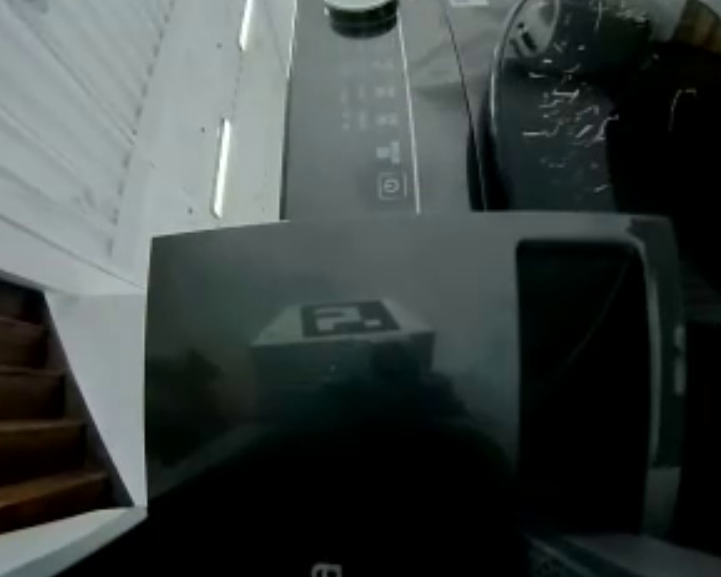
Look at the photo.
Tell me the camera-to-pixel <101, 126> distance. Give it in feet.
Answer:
7.5
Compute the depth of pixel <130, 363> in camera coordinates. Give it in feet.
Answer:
5.2
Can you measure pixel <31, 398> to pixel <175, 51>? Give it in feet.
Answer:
11.2
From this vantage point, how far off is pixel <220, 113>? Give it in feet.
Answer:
14.3
